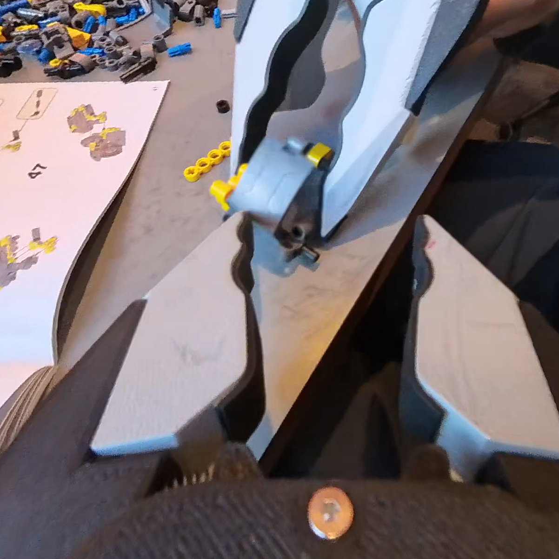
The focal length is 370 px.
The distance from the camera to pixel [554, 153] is 0.279m.
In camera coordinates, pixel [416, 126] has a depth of 0.198m.
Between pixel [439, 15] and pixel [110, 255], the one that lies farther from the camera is pixel [110, 255].
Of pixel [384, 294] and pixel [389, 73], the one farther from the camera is pixel [384, 294].
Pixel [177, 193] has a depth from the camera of 0.202m.
